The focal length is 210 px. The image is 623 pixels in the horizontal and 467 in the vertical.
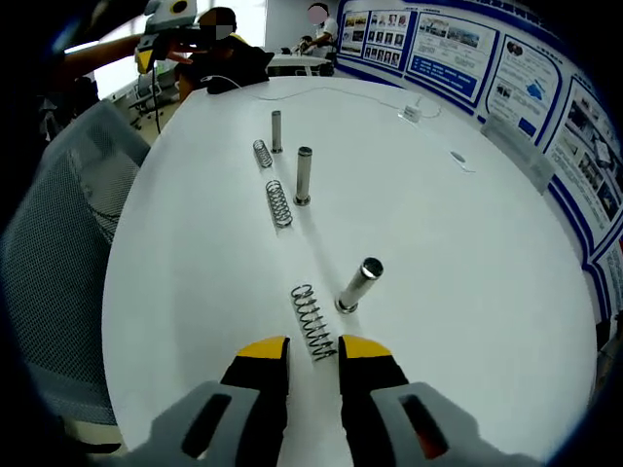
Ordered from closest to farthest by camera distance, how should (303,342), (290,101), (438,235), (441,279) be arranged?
1. (303,342)
2. (441,279)
3. (438,235)
4. (290,101)

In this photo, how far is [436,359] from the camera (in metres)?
0.120

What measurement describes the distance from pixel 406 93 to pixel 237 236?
1011 mm

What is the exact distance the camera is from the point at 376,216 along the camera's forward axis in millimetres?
199

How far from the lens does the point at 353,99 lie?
46.0 cm

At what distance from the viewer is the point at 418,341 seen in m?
0.129

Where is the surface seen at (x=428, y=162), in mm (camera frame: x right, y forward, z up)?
(191, 290, 131)

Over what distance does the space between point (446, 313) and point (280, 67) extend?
9.028ft

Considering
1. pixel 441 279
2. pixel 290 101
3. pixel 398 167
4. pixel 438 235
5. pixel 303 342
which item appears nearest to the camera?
pixel 303 342

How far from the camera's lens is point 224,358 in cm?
11.1

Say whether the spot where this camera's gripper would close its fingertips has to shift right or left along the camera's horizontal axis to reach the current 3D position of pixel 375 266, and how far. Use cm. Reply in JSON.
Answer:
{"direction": "right", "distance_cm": 2.5}

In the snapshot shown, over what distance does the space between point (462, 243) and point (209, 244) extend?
263mm

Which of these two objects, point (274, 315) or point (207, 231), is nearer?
point (274, 315)

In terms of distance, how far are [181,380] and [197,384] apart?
0.013m

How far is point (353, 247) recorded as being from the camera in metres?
0.174

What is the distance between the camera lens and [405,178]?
247 millimetres

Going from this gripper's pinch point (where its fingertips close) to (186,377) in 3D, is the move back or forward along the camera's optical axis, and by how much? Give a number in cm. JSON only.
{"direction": "back", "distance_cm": 2.8}

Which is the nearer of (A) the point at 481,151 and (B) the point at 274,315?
(B) the point at 274,315

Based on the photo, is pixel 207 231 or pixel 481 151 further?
pixel 481 151

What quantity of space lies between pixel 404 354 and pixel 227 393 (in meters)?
0.123

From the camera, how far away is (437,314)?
142 millimetres

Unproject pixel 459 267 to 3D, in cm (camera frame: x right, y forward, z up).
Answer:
(15.0, 17.3, -2.7)

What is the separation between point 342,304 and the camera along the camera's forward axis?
13.5 cm

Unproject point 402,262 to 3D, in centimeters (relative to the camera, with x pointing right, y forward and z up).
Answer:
(7.8, 17.0, -1.9)

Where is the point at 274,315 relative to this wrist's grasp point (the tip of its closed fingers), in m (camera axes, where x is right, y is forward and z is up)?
(-0.033, 0.009, 0.009)

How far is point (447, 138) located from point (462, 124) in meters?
0.431

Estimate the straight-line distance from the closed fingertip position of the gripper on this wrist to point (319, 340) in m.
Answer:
0.006
